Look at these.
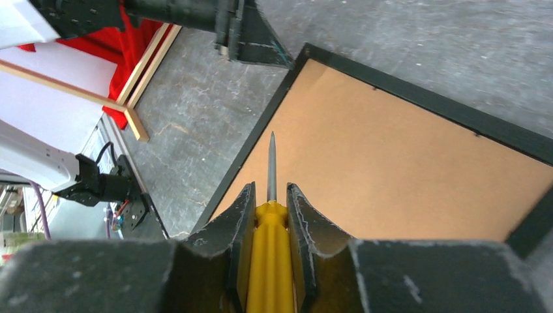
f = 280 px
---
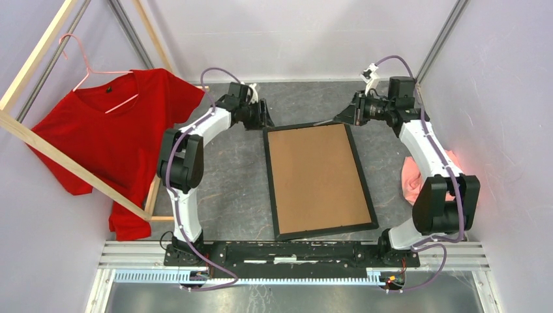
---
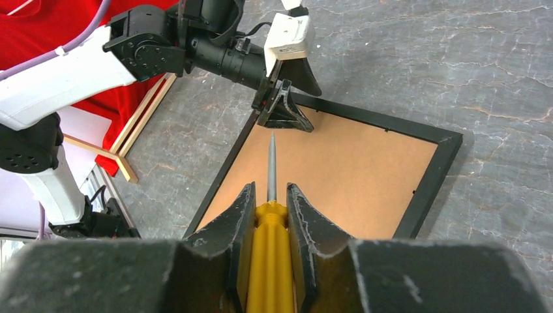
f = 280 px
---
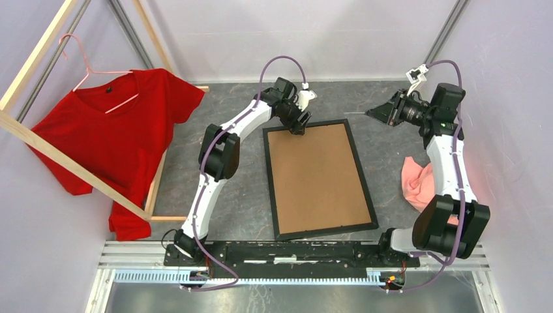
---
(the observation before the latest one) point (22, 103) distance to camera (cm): 34
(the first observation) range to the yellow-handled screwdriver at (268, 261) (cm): 10
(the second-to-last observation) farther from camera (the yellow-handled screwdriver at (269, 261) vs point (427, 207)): point (427, 207)
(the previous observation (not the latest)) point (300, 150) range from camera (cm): 46
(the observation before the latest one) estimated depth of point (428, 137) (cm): 35
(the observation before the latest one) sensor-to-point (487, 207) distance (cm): 31
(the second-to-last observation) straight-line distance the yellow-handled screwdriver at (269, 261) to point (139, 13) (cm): 35
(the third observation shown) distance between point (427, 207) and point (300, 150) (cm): 20
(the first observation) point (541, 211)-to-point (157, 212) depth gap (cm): 34
